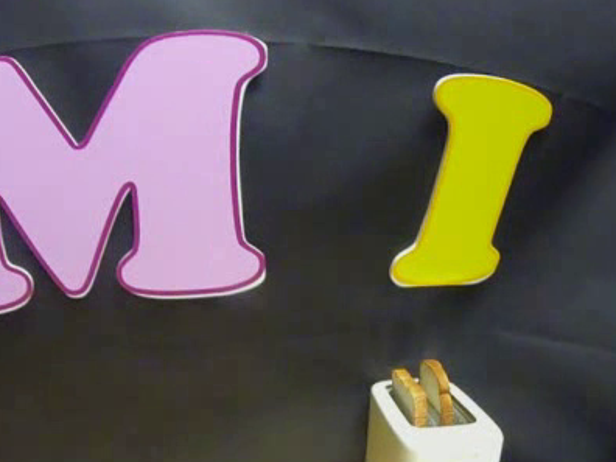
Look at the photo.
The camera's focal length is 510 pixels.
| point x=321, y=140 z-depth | 510 mm. |
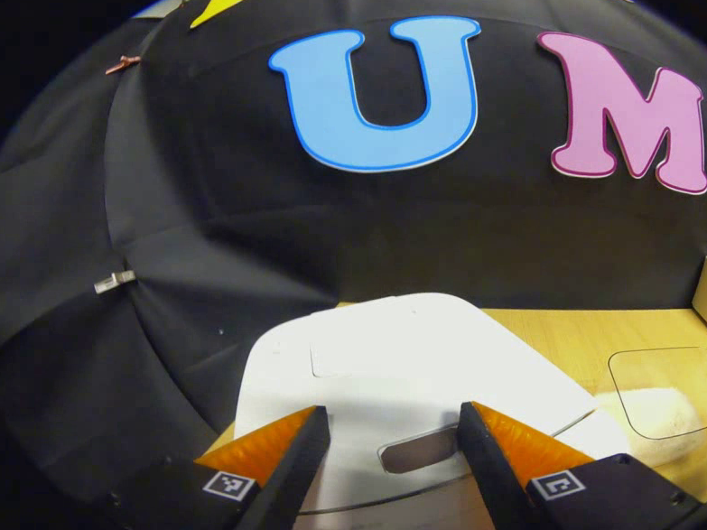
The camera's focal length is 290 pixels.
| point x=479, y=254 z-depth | 487 mm. |
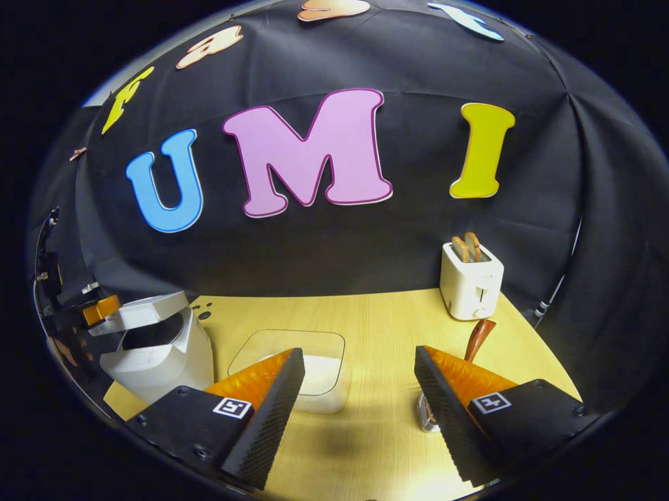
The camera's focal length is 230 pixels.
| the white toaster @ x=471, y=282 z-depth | 433 mm. |
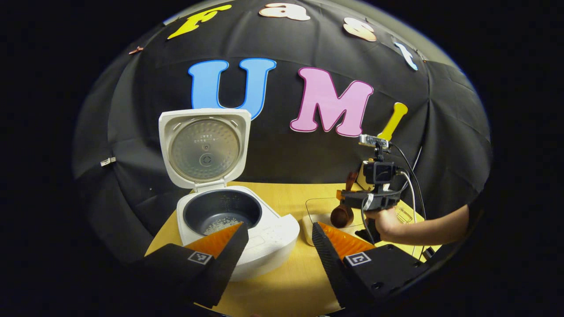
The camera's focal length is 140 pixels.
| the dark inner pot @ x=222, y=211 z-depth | 415 mm. |
